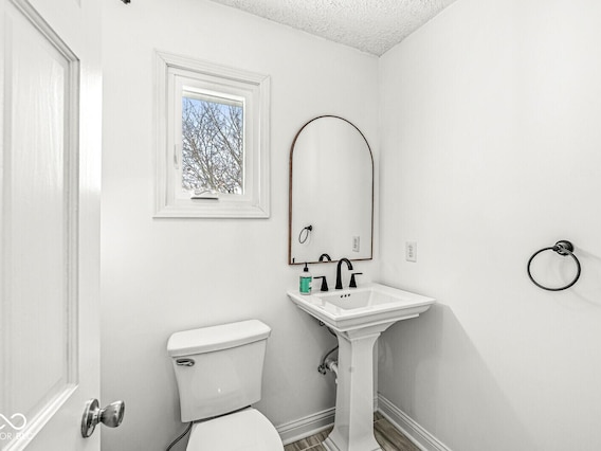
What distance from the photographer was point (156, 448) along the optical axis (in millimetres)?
1533

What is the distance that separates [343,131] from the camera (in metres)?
1.99

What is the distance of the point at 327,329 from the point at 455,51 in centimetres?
169

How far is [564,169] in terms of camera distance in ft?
3.85

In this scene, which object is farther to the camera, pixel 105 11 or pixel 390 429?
pixel 390 429

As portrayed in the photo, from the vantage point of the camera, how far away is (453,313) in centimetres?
162

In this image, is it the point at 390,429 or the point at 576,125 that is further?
the point at 390,429

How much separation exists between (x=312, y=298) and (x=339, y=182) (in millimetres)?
729

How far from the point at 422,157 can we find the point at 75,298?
171cm

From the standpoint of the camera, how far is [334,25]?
71.2 inches

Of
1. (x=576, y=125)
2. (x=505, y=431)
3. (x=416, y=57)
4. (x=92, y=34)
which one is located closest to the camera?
(x=92, y=34)

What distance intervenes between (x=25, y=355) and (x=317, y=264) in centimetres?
155

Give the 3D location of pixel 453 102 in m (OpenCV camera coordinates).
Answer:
(0.79, -0.63, 1.61)

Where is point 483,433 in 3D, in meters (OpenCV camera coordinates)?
(0.85, 0.97, 1.45)

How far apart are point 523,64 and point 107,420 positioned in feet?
5.98

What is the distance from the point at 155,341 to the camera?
60.2 inches

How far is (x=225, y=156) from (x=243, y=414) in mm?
1255

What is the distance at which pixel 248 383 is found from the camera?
149 centimetres

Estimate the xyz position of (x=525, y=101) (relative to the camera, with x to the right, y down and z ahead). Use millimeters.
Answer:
(941, -519, 1295)

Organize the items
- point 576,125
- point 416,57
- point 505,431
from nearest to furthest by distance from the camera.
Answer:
point 576,125 < point 505,431 < point 416,57

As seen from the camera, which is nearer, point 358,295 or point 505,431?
point 505,431

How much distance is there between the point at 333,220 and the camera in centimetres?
196

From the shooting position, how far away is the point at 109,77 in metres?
1.44
